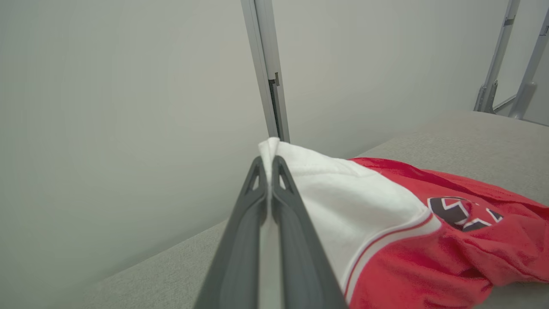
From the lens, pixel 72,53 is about 35.0cm away.
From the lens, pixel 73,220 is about 47.3cm away.
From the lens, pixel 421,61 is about 67.6cm away.
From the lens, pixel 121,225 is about 52.6cm away.
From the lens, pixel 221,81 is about 47.0cm away.
